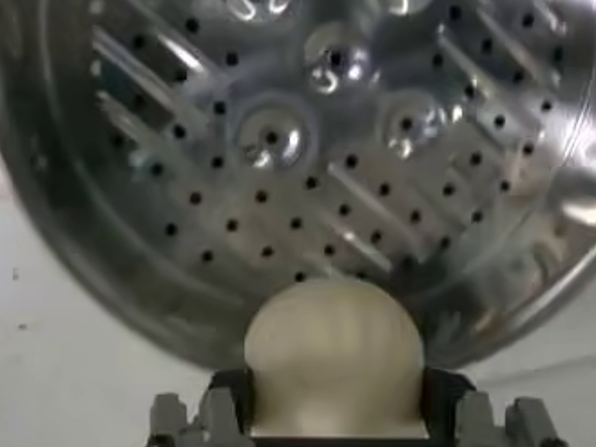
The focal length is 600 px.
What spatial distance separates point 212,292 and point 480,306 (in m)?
0.142

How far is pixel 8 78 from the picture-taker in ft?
0.812

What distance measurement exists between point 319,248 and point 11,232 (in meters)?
0.263

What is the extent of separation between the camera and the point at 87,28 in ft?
0.962

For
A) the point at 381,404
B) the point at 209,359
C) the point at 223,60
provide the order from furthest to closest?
the point at 223,60
the point at 209,359
the point at 381,404

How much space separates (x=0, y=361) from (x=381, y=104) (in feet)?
1.258

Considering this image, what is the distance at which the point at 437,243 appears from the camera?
343 millimetres

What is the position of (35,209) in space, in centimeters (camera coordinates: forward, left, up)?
(25.1, 10.9, 0.6)

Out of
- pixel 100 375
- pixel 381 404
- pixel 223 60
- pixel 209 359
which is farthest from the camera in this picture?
pixel 100 375

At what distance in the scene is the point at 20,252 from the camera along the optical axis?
0.470 m

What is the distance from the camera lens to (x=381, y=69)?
1.024ft

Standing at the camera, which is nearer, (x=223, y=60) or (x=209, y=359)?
(x=209, y=359)

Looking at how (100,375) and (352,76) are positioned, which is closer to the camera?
(352,76)

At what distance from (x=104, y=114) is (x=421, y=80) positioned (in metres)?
0.163

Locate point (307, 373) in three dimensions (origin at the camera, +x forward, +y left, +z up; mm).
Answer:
(224, -3, -57)

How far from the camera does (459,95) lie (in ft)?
1.042

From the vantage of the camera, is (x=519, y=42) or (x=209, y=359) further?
(x=519, y=42)

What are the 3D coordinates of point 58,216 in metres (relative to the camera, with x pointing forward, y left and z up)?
(0.262, 0.104, 0.003)

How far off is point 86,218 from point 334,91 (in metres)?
0.140

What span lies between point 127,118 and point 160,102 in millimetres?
19

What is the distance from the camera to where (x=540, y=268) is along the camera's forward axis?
29.4cm

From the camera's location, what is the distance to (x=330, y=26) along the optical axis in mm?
304

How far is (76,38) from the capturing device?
11.54 inches
